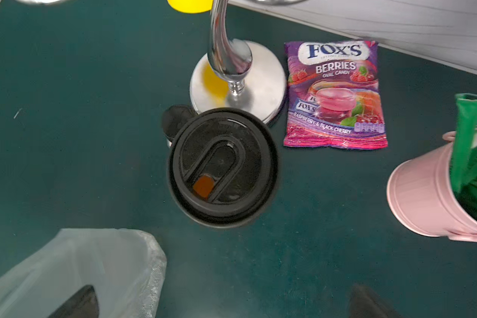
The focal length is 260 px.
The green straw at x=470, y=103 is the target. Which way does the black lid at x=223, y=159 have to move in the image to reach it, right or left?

right

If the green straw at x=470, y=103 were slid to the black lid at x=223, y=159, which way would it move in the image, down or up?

down

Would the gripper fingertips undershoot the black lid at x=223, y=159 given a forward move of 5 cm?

yes

